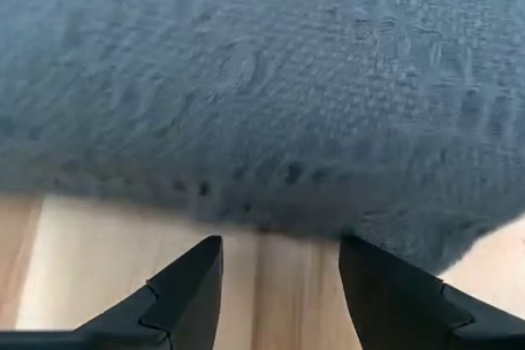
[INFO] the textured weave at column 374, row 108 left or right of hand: right
